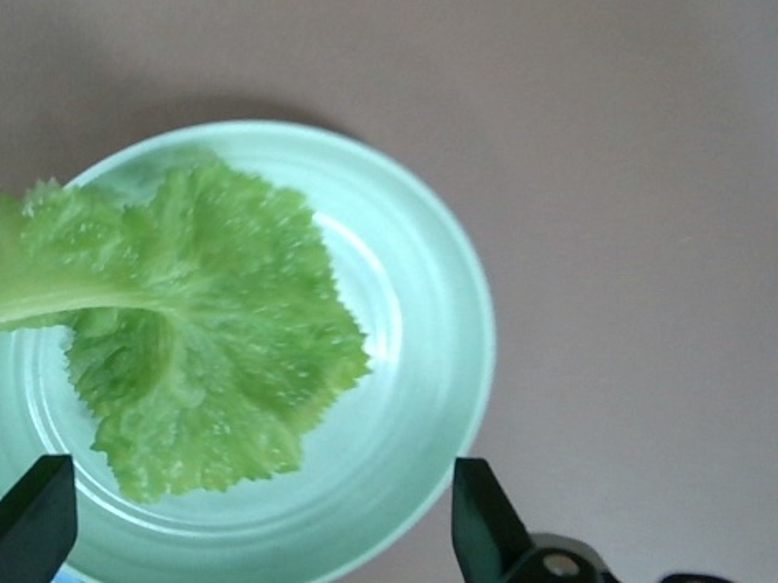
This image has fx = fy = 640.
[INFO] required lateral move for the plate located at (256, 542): Left
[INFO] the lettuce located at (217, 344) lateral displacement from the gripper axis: 2.2 centimeters left
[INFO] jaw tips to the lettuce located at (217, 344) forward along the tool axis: 7.4 centimeters
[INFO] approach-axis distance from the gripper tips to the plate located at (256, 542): 10.4 centimeters
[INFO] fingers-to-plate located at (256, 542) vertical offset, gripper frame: 7.2 centimeters down
